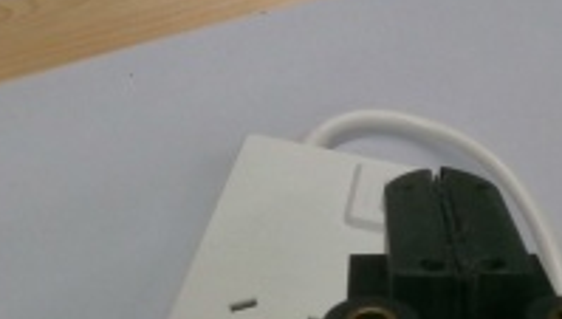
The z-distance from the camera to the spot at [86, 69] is 11 in.
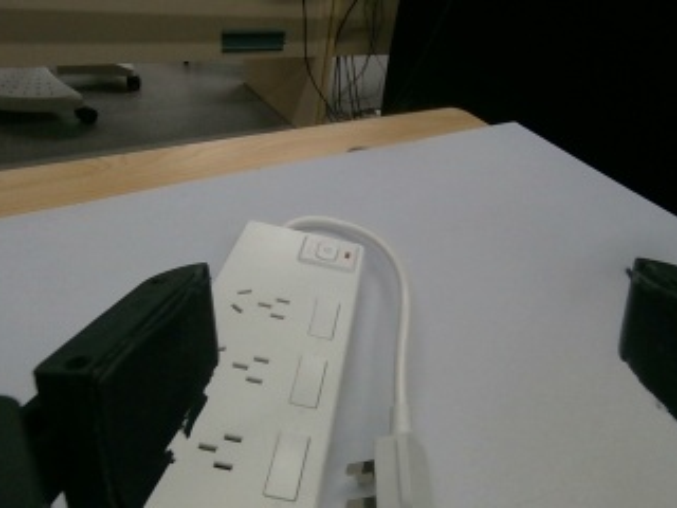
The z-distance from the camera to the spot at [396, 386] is 9 in.
